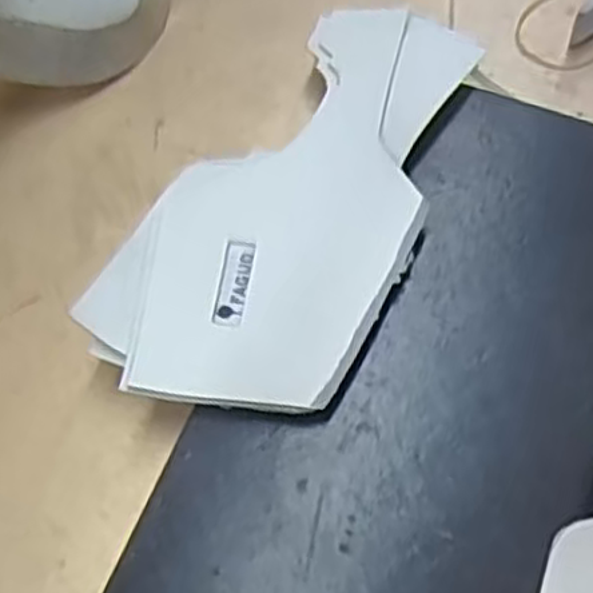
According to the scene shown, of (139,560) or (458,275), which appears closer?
(139,560)

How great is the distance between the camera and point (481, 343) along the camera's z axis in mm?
331

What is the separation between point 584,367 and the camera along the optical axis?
32.4 cm

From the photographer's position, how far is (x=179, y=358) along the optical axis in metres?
0.323

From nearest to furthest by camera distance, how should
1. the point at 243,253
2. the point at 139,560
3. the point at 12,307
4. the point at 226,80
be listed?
the point at 139,560
the point at 243,253
the point at 12,307
the point at 226,80

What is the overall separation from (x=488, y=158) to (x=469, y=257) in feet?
0.151

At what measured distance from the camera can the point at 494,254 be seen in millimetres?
347

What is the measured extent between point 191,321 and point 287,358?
0.127 feet

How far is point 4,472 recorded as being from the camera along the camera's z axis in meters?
0.352

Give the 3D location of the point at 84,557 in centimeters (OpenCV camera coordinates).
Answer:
(-7.8, 9.7, 33.5)

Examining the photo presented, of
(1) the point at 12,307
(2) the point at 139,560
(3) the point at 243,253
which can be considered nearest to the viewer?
(2) the point at 139,560

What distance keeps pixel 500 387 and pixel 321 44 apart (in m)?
0.172

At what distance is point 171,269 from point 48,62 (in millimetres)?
124

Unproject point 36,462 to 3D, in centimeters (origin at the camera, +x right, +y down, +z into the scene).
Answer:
(-10.1, 6.5, 35.3)

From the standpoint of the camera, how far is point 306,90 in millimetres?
411

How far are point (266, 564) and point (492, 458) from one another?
0.087m

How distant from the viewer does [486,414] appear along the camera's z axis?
1.051ft

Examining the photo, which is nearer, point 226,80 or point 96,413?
point 96,413

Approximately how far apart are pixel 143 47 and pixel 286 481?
215 millimetres

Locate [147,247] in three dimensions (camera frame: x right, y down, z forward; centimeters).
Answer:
(-5.7, -1.9, 34.4)

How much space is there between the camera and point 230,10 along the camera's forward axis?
43.2cm

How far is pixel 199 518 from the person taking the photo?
0.315 meters

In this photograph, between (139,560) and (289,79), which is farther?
(289,79)
